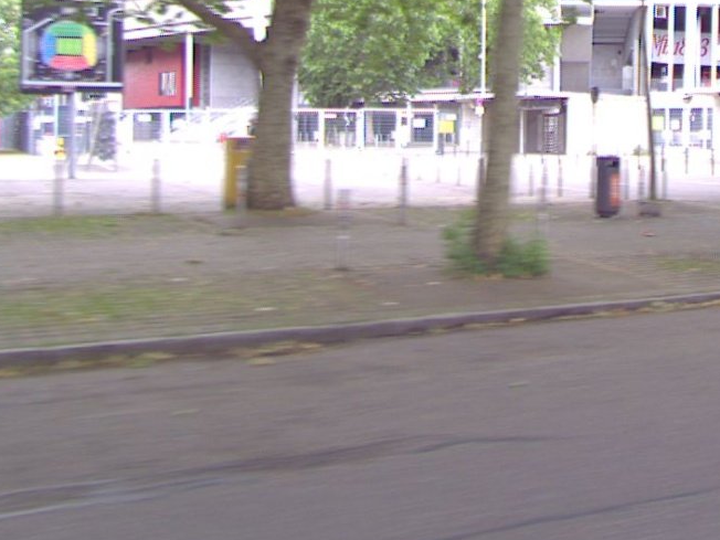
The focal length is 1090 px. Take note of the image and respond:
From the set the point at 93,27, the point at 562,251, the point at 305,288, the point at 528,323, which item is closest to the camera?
the point at 528,323

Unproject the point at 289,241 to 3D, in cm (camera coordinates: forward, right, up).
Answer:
(1442, -85, 36)

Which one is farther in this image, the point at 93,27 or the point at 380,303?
the point at 93,27

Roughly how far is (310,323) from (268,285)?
1845 mm

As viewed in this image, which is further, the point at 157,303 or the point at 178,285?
the point at 178,285

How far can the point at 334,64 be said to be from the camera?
2947 inches

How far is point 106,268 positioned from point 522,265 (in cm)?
441

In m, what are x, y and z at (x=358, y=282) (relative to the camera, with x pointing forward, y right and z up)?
(11.29, 0.02, -0.11)

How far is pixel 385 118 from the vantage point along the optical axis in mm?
63364

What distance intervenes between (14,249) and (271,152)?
509cm

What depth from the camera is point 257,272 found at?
12.1 metres

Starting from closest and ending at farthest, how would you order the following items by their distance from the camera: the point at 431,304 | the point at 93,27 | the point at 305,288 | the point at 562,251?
the point at 431,304, the point at 305,288, the point at 562,251, the point at 93,27

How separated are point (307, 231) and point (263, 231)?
0.61 metres

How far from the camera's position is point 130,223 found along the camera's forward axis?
16.7m

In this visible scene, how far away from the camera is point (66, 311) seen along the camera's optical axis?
9848mm

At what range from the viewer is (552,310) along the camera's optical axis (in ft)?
33.2

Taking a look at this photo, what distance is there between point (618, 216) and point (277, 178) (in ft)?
18.5

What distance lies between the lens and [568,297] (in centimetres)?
1027

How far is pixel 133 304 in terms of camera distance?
404 inches

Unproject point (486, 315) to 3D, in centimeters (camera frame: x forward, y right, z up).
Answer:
(997, 116, -40)

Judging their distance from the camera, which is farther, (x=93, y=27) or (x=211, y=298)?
(x=93, y=27)

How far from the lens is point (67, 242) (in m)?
14.6

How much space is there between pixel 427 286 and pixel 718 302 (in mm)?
2879
